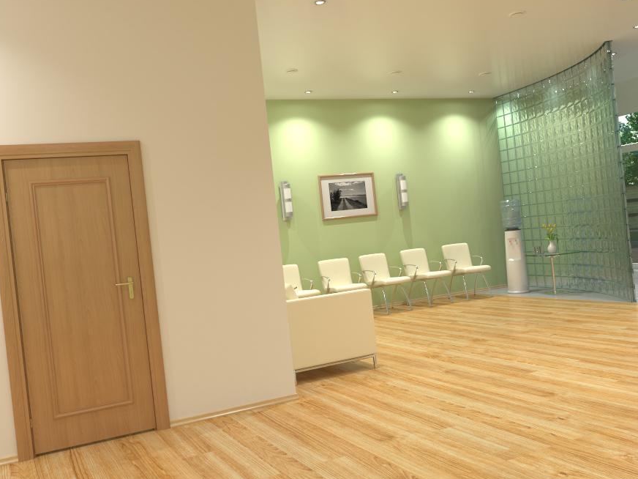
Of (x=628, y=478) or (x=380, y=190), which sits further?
(x=380, y=190)

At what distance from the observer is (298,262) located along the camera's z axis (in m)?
9.79

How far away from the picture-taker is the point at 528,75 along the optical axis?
1002cm

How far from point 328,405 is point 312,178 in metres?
5.46

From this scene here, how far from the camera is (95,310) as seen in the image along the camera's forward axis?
4.55 metres

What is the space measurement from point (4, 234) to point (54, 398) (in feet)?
3.83

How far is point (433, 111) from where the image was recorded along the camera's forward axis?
11.0 m

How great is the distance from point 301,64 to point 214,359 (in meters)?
4.27

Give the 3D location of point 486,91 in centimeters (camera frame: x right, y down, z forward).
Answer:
(278, -246, 1088)

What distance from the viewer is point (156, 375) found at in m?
4.70

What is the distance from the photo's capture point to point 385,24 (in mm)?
6647

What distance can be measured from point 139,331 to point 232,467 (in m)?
1.37

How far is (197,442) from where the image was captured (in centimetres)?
434

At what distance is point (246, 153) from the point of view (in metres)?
5.09

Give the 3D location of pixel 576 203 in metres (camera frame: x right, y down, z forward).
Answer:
(3.90, -0.54, 9.98)

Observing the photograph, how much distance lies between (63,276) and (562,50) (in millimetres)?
7017

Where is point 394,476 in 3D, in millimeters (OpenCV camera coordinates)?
(398, 1247, 3431)

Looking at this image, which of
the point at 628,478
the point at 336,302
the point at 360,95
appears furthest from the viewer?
the point at 360,95

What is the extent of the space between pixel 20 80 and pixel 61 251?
1.20m

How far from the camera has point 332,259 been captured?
9845mm

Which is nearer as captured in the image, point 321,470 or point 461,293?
point 321,470

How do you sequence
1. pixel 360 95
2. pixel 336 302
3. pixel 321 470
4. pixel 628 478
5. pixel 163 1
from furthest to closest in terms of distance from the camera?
pixel 360 95
pixel 336 302
pixel 163 1
pixel 321 470
pixel 628 478

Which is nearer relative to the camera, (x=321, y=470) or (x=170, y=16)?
(x=321, y=470)
